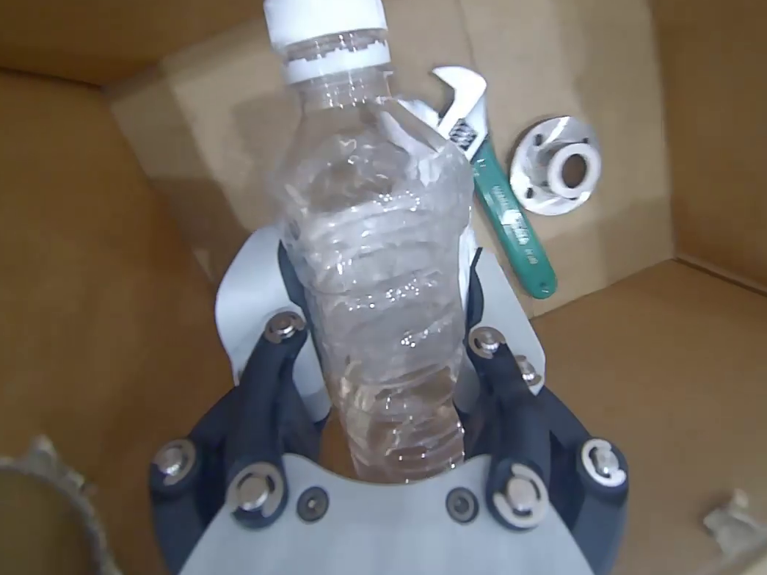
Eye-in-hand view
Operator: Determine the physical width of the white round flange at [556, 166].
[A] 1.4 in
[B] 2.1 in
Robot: B
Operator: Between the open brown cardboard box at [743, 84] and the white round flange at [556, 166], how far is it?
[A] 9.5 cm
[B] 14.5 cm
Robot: A
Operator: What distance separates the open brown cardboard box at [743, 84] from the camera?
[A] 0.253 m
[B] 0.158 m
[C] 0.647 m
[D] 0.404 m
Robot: B
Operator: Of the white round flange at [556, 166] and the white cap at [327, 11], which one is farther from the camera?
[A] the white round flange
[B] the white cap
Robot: A
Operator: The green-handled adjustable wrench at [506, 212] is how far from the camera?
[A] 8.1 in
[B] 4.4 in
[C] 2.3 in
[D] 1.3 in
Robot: A
